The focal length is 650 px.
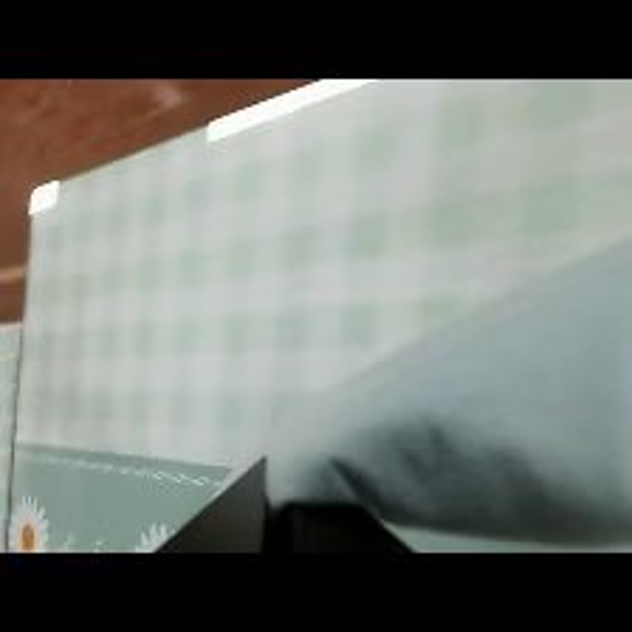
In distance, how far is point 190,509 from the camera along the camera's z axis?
0.720 m

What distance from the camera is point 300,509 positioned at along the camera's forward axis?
16.5 cm

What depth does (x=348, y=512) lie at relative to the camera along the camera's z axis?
0.152 metres

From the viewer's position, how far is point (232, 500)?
0.518 feet

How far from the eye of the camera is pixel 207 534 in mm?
137

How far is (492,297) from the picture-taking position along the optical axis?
0.502 m
